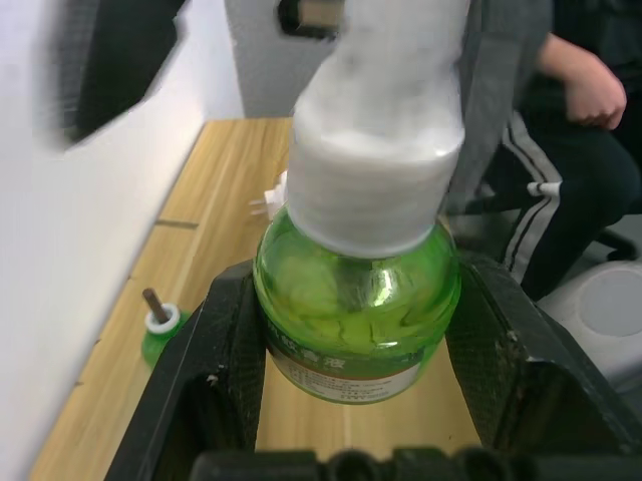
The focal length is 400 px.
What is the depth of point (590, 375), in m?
0.06
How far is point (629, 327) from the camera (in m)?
0.29
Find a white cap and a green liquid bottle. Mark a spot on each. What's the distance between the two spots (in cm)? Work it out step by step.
White cap: pixel (376, 170), depth ≈ 5.5 cm
Green liquid bottle: pixel (355, 316), depth ≈ 6.7 cm
Offset in the image plane ≈ 2.3 cm
Depth offset = 6.7 - 5.5 = 1.2 cm
Distance = √(offset in the image plane² + depth offset²) = √(2.3² + 1.2²) = 2.6 cm
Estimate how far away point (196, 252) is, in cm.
38.5
